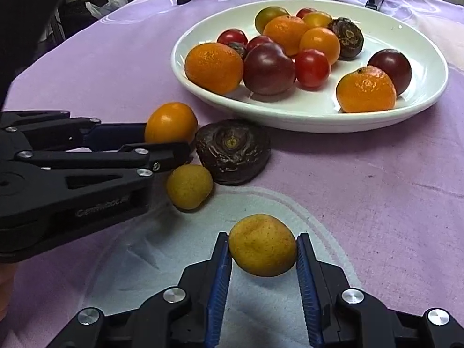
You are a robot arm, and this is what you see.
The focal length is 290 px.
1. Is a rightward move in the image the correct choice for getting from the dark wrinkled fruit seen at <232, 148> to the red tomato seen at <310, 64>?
yes
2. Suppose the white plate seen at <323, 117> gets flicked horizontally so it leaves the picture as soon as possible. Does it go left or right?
right
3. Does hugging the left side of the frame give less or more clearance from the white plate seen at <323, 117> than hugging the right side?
more
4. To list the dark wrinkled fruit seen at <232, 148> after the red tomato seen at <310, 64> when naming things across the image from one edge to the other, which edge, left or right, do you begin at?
right
